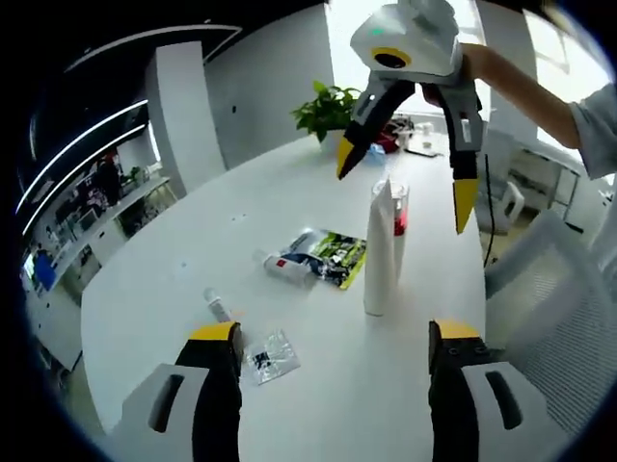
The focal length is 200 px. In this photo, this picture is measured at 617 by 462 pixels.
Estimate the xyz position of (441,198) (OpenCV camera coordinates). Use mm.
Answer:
(306, -106, 493)

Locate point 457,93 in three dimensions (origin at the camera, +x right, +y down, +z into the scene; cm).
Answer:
(10.2, -11.5, 10.8)

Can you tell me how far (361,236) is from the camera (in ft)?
1.34

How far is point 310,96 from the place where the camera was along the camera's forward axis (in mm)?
2018

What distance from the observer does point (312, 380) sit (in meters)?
0.20

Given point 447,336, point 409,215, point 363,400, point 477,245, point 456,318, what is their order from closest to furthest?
point 447,336 < point 363,400 < point 456,318 < point 477,245 < point 409,215

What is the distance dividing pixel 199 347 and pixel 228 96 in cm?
348.4

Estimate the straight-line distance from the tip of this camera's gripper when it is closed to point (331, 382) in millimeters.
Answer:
139

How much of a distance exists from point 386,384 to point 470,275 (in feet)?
0.75

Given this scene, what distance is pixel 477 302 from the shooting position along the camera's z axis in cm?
24.1

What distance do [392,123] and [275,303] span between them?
134.8 cm

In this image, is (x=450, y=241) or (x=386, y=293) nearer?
(x=386, y=293)

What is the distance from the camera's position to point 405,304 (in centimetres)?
26.9

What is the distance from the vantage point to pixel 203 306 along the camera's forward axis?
30.1 cm

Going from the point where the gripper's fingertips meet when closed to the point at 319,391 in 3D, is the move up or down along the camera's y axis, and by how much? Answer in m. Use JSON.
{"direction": "down", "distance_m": 0.128}

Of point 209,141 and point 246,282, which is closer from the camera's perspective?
point 246,282

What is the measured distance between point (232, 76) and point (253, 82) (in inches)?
17.83

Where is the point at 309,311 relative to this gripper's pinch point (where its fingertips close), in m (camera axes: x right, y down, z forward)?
(-0.025, 0.057, 0.159)

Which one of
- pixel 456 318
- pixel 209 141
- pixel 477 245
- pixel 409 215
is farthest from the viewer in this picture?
pixel 209 141

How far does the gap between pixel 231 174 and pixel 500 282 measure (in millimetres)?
1128

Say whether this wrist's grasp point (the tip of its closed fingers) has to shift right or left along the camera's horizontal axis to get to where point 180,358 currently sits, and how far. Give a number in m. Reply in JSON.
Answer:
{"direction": "left", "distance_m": 0.062}

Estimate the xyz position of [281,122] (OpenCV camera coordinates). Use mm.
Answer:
(-629, -1532, 2362)

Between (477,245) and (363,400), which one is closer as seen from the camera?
(363,400)

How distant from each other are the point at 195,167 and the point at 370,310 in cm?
278.7

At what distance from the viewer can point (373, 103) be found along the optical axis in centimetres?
16.4

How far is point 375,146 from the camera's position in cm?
75.3

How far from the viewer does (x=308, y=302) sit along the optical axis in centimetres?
29.6
